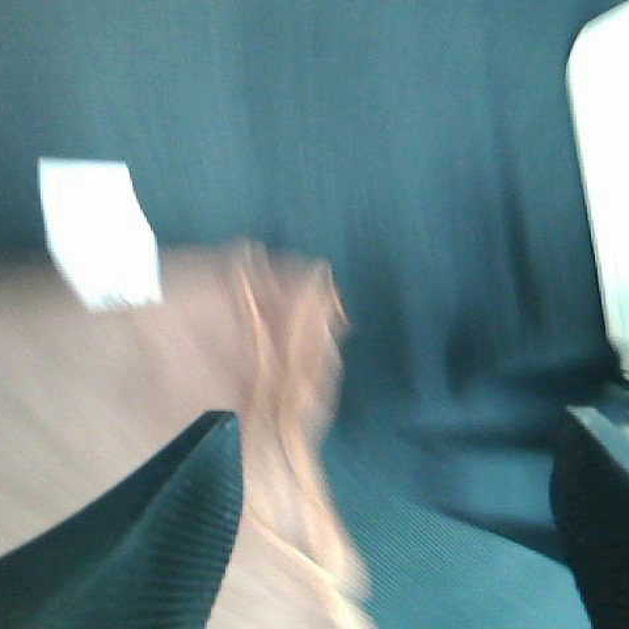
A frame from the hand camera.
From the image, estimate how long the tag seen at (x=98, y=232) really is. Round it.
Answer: about 5cm
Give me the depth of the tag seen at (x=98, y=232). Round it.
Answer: about 23cm
